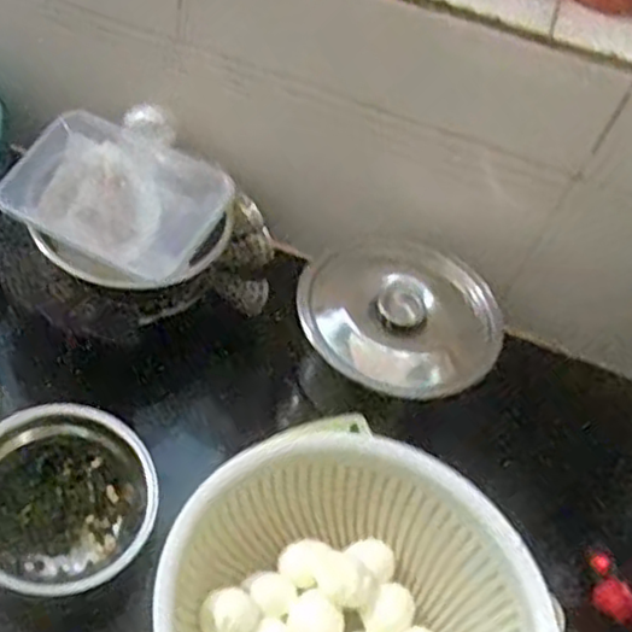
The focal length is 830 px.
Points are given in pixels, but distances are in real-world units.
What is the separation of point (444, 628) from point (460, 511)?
86mm

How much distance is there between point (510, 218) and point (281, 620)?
1.185 feet

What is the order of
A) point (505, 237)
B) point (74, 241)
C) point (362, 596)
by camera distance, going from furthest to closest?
1. point (505, 237)
2. point (74, 241)
3. point (362, 596)

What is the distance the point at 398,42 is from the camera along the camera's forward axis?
625 mm

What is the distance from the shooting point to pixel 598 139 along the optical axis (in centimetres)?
63.1

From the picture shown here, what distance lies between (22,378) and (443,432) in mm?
401

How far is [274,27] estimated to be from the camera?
0.66 metres

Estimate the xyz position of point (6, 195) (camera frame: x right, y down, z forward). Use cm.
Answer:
(-24.5, -9.5, 63.0)

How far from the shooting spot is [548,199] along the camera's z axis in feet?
2.23

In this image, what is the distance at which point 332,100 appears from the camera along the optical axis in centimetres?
68.9

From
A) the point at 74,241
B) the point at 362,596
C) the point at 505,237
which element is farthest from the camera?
the point at 505,237

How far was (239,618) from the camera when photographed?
0.54 meters

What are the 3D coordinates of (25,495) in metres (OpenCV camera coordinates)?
(-0.210, 0.130, 0.583)

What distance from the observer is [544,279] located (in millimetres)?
732

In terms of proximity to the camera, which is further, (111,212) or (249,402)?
(249,402)

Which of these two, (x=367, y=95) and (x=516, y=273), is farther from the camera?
(x=516, y=273)

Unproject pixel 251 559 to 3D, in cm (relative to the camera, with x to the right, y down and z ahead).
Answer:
(-4.5, 16.5, 57.1)

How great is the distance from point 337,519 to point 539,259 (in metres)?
0.28

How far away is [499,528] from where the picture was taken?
1.804ft

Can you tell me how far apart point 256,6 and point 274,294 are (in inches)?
9.66

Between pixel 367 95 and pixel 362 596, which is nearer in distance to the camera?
pixel 362 596

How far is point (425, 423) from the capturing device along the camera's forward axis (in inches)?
32.40

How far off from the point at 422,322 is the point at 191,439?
24.9 centimetres
